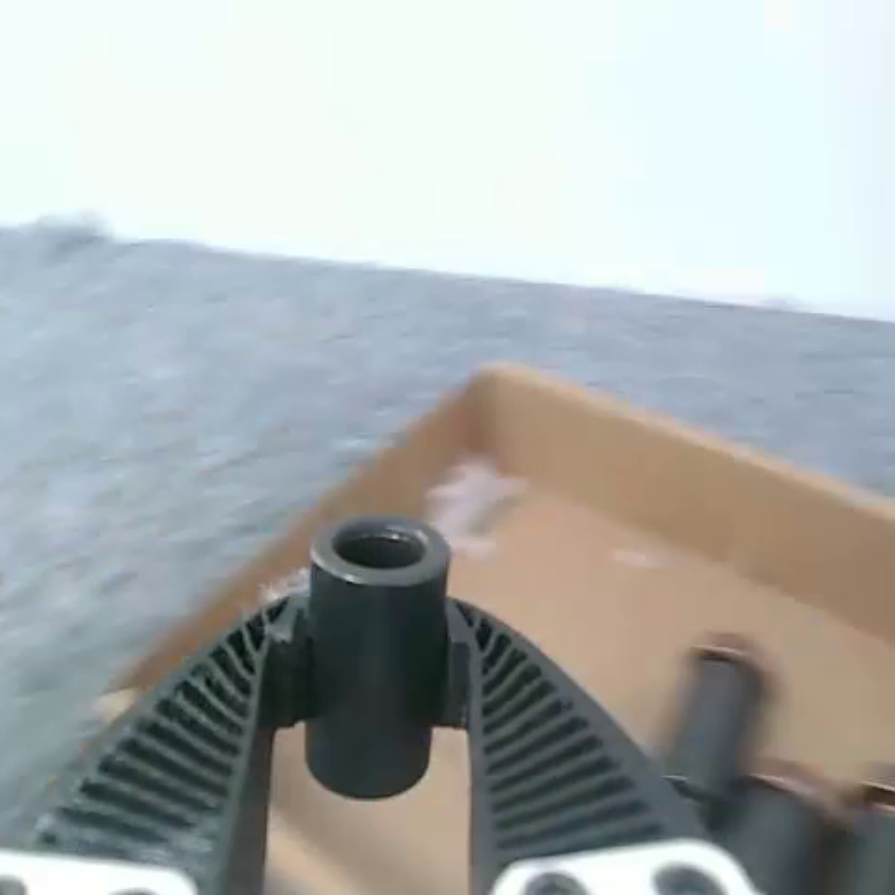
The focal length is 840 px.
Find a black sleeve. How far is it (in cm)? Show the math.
Pixel: (375, 605)
Endpoints: (309, 657), (445, 660)
Size in the image = √((445 − 309)² + (660 − 657)²) = 136 px
True size ≈ 1.8 cm
Depth = focal length × true size ÷ size in the image = 840 × 1.8 ÷ 136 = 11.1 cm
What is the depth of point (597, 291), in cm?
40.1
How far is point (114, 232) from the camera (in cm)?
48.0
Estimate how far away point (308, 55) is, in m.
0.379
